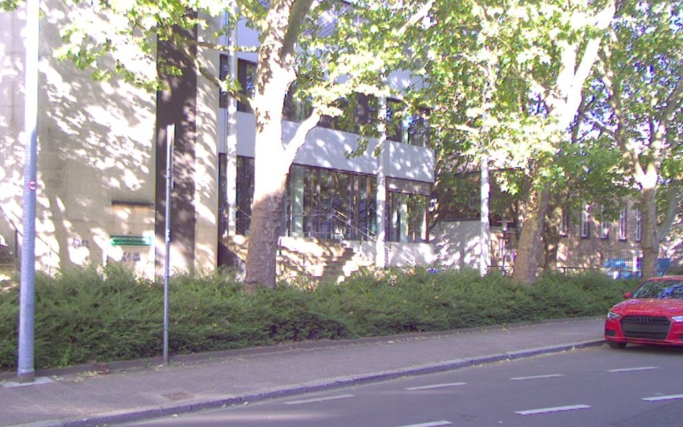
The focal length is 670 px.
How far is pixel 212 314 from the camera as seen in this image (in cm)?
1013

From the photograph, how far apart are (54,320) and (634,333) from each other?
10355mm

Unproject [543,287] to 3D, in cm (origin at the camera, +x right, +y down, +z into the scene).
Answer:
(504, 181, 1757)

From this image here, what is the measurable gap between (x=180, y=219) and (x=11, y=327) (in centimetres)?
1082

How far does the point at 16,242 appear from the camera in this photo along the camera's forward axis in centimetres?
1362

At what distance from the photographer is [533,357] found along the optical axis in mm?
11784

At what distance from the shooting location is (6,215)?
15628mm

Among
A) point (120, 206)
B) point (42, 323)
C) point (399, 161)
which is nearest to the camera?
point (42, 323)

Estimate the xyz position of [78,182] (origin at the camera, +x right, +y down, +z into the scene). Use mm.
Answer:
(-6710, -771, 16490)

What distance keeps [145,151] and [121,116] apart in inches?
43.8

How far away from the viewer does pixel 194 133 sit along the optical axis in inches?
755

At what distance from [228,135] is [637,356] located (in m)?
13.6

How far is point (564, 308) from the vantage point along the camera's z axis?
17715 millimetres

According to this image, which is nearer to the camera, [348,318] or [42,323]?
[42,323]

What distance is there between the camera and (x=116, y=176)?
17.3m

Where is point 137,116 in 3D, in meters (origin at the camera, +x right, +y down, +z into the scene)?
(-5.54, -2.56, 17.84)

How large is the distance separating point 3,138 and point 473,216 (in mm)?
33405

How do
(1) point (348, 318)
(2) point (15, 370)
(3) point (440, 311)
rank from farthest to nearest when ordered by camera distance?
(3) point (440, 311), (1) point (348, 318), (2) point (15, 370)

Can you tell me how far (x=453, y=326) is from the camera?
560 inches

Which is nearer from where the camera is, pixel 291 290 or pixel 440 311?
pixel 291 290

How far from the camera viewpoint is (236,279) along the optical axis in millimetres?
12212

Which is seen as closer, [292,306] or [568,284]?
[292,306]

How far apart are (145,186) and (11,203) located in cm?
357
